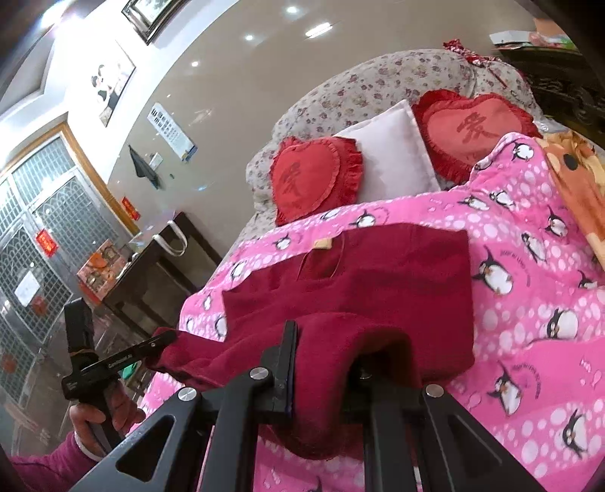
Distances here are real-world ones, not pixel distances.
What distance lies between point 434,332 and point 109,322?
2537mm

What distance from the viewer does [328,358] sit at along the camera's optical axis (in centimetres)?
7.9

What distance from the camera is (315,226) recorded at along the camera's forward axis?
487 mm

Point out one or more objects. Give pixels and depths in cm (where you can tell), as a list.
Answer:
- orange blanket [578,177]
- garment [377,279]: 24.5 cm

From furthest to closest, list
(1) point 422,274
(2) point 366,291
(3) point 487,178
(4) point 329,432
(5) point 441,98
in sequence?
(5) point 441,98 → (3) point 487,178 → (2) point 366,291 → (1) point 422,274 → (4) point 329,432

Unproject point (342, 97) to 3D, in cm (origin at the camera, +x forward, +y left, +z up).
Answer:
(68.1, -13.9, 63.0)

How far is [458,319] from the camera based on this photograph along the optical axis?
0.18 m

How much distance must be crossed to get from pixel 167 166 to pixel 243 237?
1101 mm

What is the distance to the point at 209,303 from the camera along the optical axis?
524 mm

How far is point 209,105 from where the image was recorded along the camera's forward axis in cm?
106.3

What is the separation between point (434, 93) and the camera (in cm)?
52.7

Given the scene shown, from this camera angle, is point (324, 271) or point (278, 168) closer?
point (324, 271)

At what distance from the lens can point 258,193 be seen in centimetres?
102.5

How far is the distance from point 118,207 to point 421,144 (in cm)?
273.9

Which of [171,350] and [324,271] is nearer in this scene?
[171,350]

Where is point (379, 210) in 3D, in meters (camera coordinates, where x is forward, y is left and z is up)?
(0.378, -0.130, 0.100)

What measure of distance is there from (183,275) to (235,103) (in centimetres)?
198.4

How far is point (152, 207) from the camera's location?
70.77 inches
